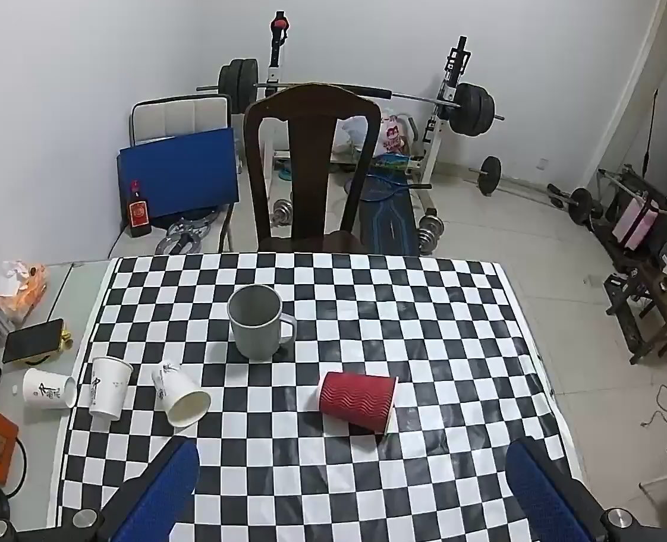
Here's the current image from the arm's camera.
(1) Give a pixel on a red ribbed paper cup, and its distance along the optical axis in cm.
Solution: (356, 401), 48.1 cm
